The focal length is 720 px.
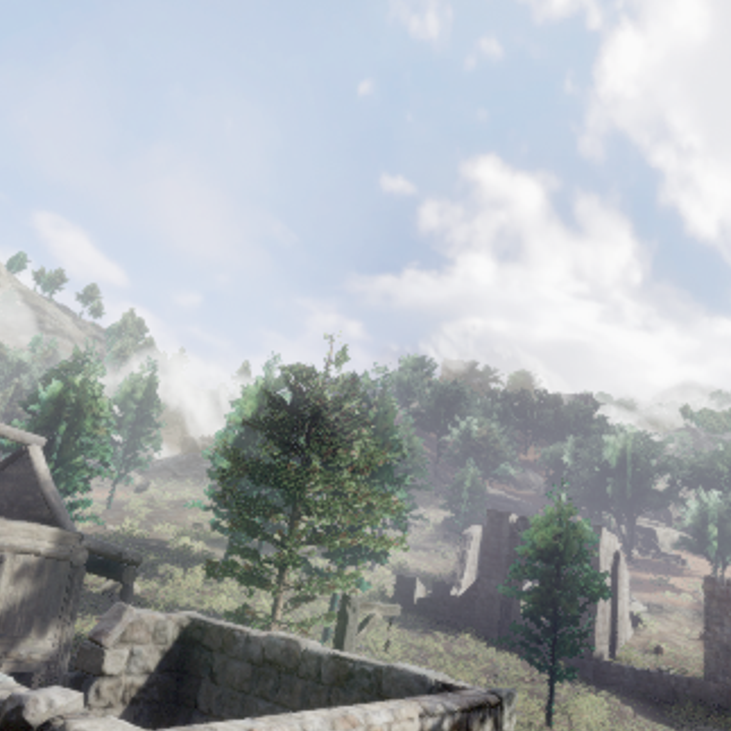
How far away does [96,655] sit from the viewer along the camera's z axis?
11415 millimetres

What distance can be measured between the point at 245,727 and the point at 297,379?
65.8 feet

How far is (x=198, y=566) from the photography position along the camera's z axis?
1683 inches

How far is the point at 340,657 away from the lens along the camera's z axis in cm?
1090

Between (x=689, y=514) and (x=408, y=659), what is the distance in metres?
37.4

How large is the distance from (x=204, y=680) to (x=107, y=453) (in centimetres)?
2540

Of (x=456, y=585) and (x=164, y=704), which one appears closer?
(x=164, y=704)

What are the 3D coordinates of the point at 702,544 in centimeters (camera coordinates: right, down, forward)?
(2737, 1403, 5991)

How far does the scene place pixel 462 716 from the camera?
28.4ft

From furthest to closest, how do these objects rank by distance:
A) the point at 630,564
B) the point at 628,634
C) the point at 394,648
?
the point at 630,564, the point at 628,634, the point at 394,648

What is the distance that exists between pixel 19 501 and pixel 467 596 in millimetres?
22914

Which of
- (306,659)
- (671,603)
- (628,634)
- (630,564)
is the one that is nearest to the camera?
(306,659)

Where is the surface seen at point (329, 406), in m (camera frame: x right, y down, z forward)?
(-1.11, 1.16, 23.88)

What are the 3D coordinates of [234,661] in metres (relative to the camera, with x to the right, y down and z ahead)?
(-1.96, 4.41, 11.94)

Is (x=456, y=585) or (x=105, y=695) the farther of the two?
(x=456, y=585)

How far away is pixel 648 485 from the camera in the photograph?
73.2 m

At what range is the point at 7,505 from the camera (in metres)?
26.2

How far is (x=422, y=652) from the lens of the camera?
3321 cm

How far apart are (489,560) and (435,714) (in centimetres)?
3207

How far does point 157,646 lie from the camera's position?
1217 centimetres

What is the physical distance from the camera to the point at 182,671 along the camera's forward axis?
12.5m

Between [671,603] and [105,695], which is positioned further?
[671,603]

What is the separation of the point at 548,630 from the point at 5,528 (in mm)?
17917
